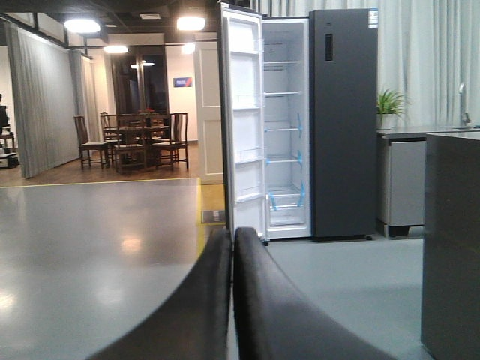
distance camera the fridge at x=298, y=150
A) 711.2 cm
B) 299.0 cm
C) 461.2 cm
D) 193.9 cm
B
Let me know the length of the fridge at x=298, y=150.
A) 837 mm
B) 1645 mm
B
